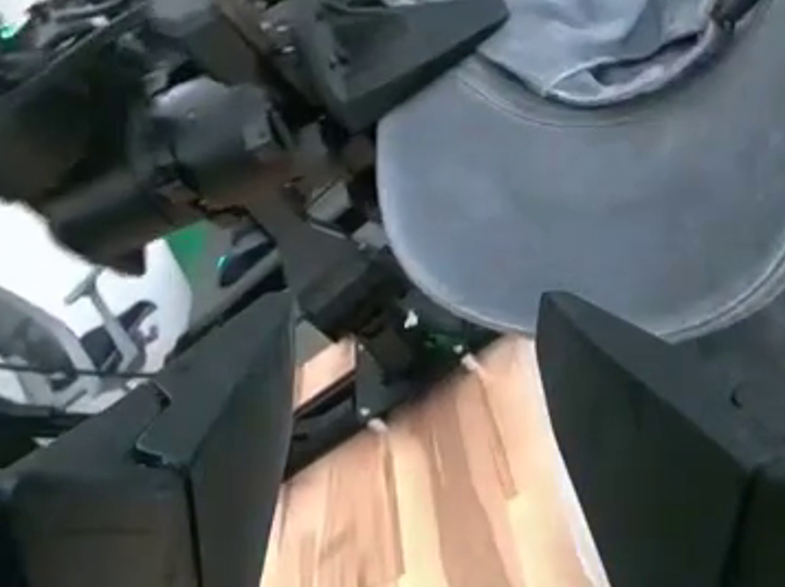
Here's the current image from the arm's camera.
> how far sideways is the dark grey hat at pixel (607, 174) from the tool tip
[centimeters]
About 6.7 cm right.
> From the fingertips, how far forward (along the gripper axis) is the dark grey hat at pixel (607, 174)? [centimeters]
11.6 cm in the pointing direction.
